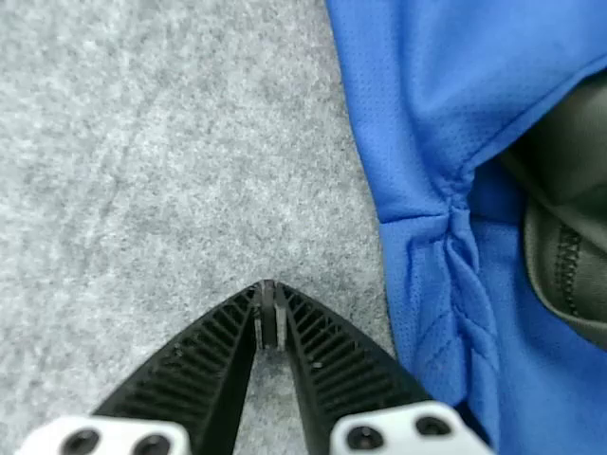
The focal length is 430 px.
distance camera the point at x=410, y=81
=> About 10.5 cm.
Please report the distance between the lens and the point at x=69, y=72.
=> About 12.3 cm.
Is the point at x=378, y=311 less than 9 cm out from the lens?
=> No.
